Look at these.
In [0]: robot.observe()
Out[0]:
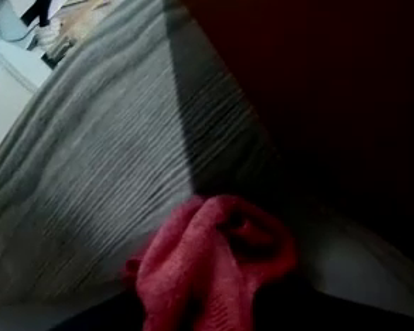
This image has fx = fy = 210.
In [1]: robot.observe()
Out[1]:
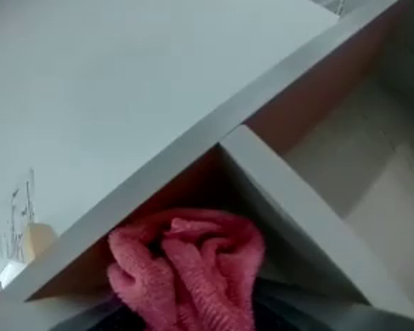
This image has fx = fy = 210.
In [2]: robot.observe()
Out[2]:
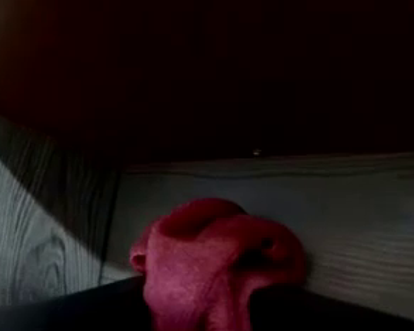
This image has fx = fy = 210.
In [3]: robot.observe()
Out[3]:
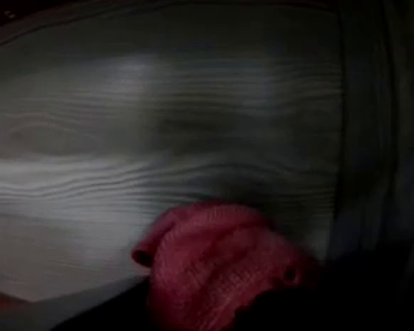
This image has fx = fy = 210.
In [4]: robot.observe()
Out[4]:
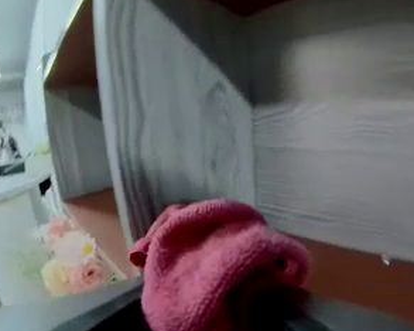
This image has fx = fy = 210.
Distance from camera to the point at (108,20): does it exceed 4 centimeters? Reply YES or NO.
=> YES
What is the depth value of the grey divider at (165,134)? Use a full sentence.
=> The grey divider at (165,134) lies at roughly 13.0 centimeters from the camera.
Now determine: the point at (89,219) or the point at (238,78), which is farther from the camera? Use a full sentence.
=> Measured from the camera, the farther of the point at (89,219) and the point at (238,78) is the point at (89,219).
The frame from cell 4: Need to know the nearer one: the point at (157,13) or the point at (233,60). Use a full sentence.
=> The nearer to the camera, of the point at (157,13) and the point at (233,60), is the point at (157,13).
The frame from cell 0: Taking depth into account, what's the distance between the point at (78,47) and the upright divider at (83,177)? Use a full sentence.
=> The point at (78,47) and the upright divider at (83,177) sit about 4.7 centimeters from each other.
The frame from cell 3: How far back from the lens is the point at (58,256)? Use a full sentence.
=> Along the camera's viewing axis, the point at (58,256) is 11.3 centimeters out.
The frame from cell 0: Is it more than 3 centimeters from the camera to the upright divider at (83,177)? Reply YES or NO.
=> YES
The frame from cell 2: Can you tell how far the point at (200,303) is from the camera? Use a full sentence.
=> The depth of the point at (200,303) is 7.5 centimeters.
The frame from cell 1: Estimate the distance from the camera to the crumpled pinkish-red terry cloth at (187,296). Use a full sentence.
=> The crumpled pinkish-red terry cloth at (187,296) appears at a camera distance of 7.7 centimeters.
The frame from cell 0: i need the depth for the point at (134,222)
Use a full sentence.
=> The picture puts the point at (134,222) at a depth of 9.2 centimeters.
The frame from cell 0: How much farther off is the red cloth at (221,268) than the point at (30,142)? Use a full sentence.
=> Depth-wise, the red cloth at (221,268) exceeds the point at (30,142) by 2.7 centimeters.
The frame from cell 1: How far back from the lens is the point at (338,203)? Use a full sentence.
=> The picture puts the point at (338,203) at a depth of 19.1 centimeters.
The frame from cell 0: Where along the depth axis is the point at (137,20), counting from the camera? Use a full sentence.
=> The picture puts the point at (137,20) at a depth of 6.2 centimeters.
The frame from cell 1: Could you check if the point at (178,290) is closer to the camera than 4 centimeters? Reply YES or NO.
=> NO
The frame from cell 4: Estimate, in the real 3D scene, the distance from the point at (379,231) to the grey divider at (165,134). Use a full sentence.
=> The segment joining the point at (379,231) and the grey divider at (165,134) has a length of 17.2 centimeters.
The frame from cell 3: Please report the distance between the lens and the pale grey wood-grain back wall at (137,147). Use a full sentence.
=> The pale grey wood-grain back wall at (137,147) sits 10.1 centimeters from the camera.
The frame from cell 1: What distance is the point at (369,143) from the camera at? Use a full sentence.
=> Along the camera's viewing axis, the point at (369,143) is 20.8 centimeters out.
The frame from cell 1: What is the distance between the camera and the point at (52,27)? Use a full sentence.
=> The camera sees the point at (52,27) at a depth of 38.7 centimeters.
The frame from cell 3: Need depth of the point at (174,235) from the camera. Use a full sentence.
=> The picture puts the point at (174,235) at a depth of 9.7 centimeters.
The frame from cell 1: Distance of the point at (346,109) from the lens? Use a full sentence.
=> The point at (346,109) is at a depth of 22.4 centimeters.
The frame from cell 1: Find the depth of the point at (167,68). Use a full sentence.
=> The point at (167,68) appears at a camera distance of 27.3 centimeters.
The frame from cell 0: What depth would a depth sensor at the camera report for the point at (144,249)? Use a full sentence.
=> The picture puts the point at (144,249) at a depth of 10.3 centimeters.
